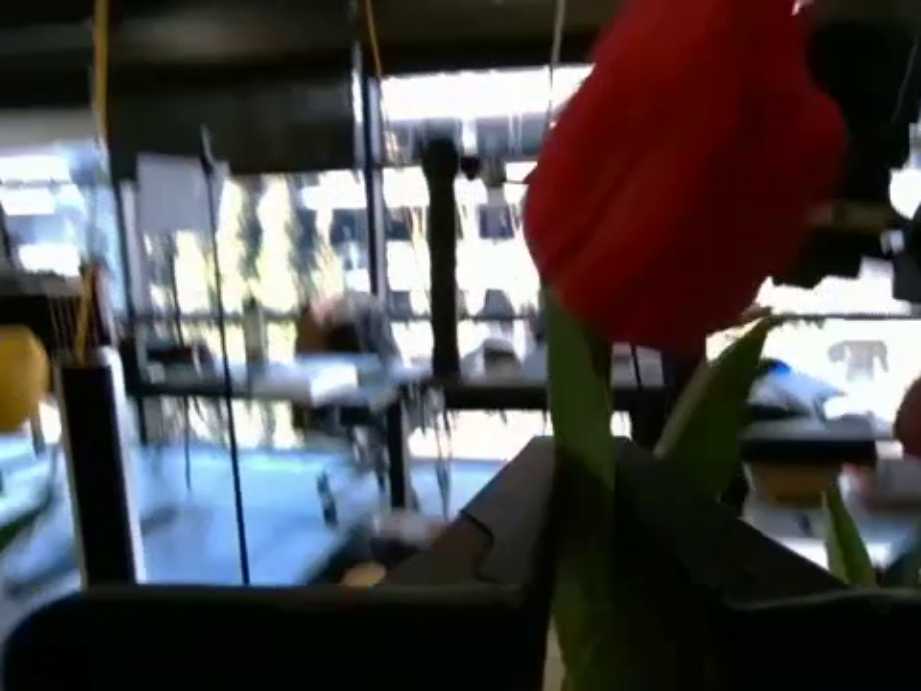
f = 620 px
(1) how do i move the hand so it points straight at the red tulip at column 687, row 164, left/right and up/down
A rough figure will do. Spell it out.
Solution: right: one centimetre, up: five centimetres
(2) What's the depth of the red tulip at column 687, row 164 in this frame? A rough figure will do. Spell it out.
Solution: nine centimetres
